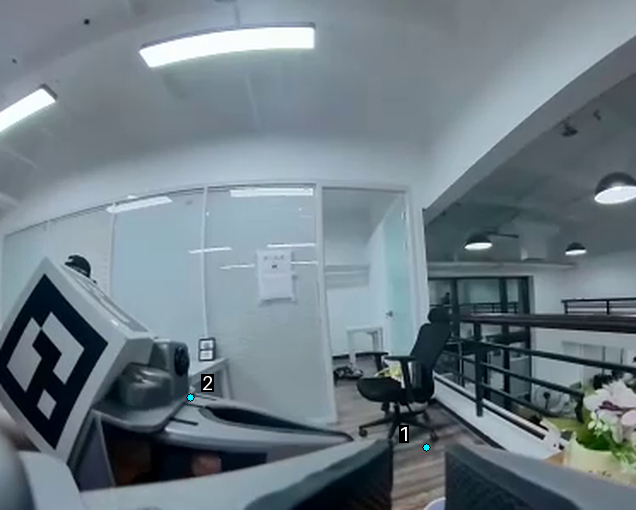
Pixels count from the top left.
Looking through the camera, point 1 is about 1.44 m away.
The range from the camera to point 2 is 0.16 m.
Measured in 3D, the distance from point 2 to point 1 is 2.01 m.
